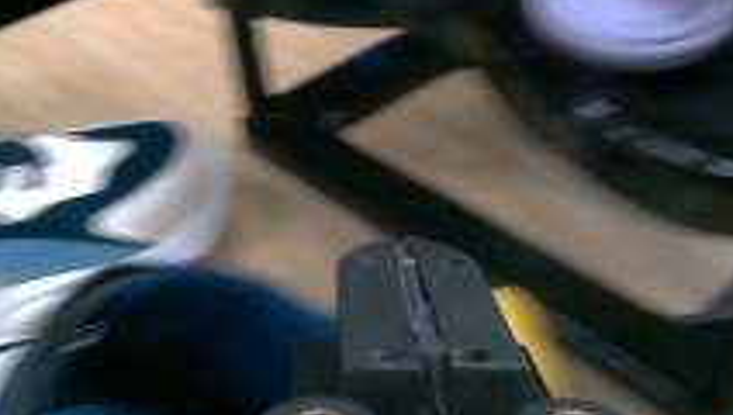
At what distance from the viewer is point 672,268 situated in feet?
0.94

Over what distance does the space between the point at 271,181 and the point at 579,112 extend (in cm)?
18.9

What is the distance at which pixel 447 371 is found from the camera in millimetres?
77

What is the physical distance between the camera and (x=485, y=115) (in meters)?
0.38

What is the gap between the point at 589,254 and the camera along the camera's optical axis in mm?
298

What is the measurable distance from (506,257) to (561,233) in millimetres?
37

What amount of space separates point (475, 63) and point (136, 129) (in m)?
0.15

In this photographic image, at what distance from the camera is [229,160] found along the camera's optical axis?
370 millimetres

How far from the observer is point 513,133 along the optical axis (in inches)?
14.38

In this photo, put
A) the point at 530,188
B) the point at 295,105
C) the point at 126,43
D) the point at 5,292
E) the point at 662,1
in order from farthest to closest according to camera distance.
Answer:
the point at 126,43 → the point at 295,105 → the point at 530,188 → the point at 5,292 → the point at 662,1

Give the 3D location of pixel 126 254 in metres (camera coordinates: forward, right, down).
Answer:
(0.282, -0.092, 0.018)

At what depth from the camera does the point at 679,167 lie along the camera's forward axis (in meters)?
0.18

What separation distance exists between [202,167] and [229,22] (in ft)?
0.26

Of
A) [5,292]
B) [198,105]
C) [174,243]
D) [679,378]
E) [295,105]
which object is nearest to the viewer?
[679,378]

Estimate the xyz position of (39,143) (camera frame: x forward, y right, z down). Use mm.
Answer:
(296, -130, -25)

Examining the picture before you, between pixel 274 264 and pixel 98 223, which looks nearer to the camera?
pixel 98 223

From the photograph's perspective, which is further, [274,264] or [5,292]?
[274,264]

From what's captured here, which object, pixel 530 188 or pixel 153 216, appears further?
pixel 530 188

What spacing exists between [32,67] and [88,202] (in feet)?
0.78

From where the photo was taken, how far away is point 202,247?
0.30 metres

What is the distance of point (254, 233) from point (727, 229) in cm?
20.0

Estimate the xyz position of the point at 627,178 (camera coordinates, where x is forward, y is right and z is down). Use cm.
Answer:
(18.6, 6.3, -0.7)

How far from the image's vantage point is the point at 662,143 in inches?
7.08
